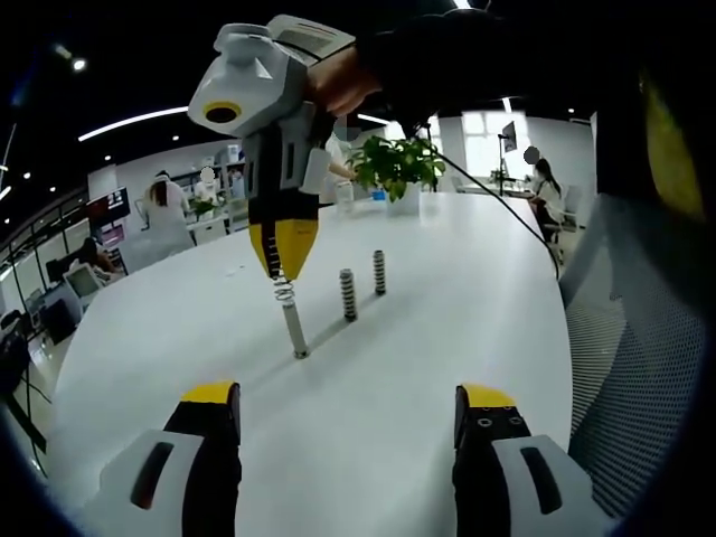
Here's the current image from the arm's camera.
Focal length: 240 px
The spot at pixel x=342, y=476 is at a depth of 10.6cm.
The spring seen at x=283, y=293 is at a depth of 18.6cm.
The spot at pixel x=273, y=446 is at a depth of 12.6cm.
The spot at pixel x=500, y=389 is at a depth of 14.4cm.
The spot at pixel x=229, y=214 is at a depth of 266.7cm.
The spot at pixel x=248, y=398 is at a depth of 16.8cm.
